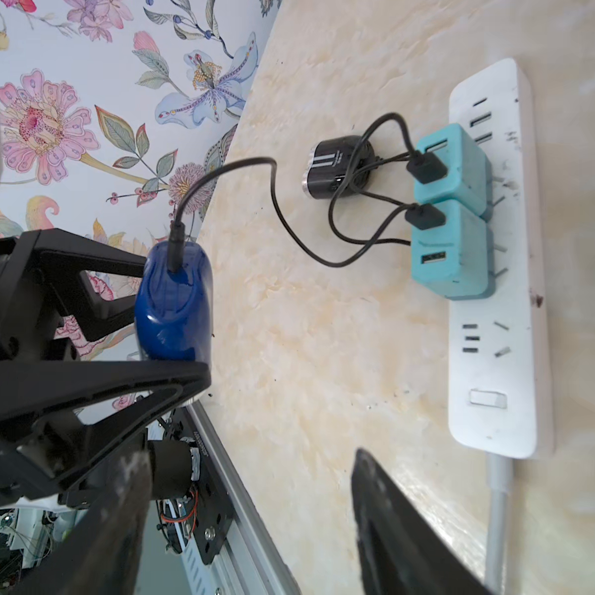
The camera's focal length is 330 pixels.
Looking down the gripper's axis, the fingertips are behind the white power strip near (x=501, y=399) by 2.6 inches.
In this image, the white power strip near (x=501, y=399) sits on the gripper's right.
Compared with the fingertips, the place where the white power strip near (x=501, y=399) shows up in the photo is higher.
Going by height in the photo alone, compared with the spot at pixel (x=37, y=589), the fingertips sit higher.
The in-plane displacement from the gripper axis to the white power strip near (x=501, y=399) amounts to 5.0 inches right and 1.5 inches down.
